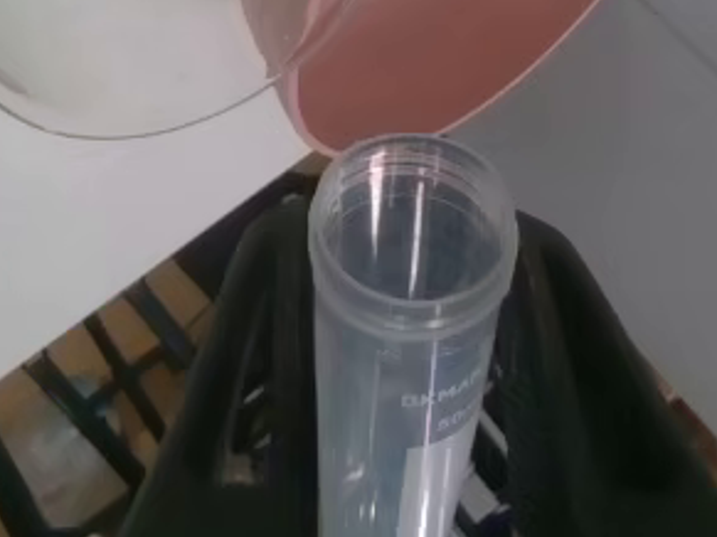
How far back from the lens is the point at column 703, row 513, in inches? I'd say 3.0 inches.
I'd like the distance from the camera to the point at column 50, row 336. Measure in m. The camera is 0.400 meters from the point at column 50, row 336.
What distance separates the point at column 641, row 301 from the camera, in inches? I'd estimate 22.1 inches.
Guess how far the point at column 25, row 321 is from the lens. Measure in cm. 37.3 centimeters.
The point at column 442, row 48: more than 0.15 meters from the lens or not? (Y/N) Y.
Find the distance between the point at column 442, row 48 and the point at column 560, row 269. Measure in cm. roughly 20.8 centimeters
